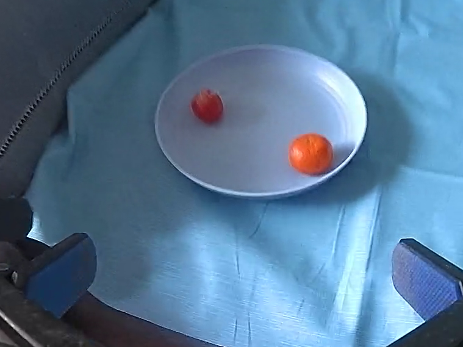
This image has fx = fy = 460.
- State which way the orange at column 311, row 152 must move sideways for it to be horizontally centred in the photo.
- Left.
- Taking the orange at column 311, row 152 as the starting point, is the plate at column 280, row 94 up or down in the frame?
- Up.
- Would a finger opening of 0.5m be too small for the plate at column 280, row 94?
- No.
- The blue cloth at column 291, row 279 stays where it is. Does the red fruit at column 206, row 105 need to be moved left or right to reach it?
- Right.
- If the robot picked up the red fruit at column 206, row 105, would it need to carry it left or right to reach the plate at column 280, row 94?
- Right.
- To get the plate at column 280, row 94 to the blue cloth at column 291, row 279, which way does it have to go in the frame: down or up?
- Down.
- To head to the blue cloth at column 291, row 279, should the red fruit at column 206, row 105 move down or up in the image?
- Down.
